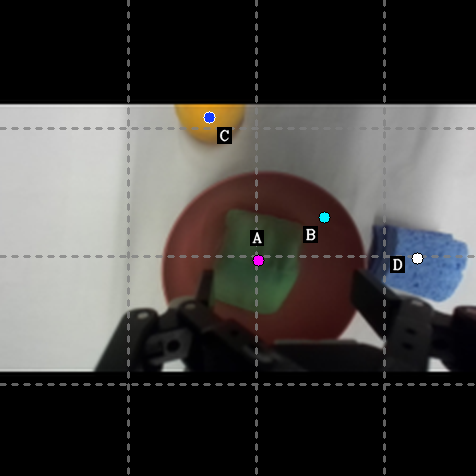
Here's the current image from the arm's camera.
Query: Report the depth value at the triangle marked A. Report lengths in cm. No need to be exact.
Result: 25cm
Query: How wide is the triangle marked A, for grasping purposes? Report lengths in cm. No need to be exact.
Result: 8cm
